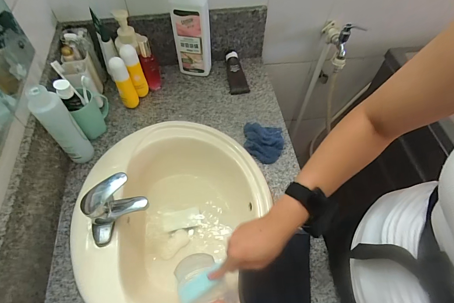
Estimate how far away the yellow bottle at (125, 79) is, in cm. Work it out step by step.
Endpoints: (112, 57), (134, 108)
Real size ≈ 15.2 cm
Size in the image = √((134 - 112)² + (108 - 57)²) = 56 px
Focal length ≈ 260 px
Distance from the camera = focal length × real size / size in the image = 260 × 15.2 / 56 = 70.6 cm
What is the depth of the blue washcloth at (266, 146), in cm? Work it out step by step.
Endpoints: (263, 126), (263, 164)
Real size ≈ 10.3 cm
Size in the image = 164 - 126 = 38 px
Distance from the camera = focal length × real size / size in the image = 260 × 10.3 / 38 = 70.5 cm
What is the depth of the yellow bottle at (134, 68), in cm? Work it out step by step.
Endpoints: (123, 45), (146, 95)
Real size ≈ 15.7 cm
Size in the image = √((146 - 123)² + (95 - 45)²) = 55 px
Distance from the camera = focal length × real size / size in the image = 260 × 15.7 / 55 = 74.2 cm
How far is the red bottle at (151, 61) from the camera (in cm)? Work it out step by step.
Endpoints: (140, 37), (157, 90)
Real size ≈ 15.9 cm
Size in the image = √((157 - 140)² + (90 - 37)²) = 56 px
Distance from the camera = focal length × real size / size in the image = 260 × 15.9 / 56 = 73.8 cm
